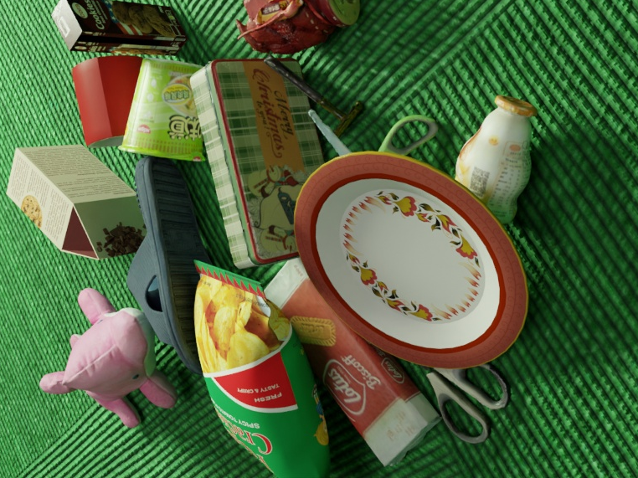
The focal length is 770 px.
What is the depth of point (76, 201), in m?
0.95
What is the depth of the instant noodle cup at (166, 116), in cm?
87.9
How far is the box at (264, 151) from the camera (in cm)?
76.9
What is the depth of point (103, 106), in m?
0.91
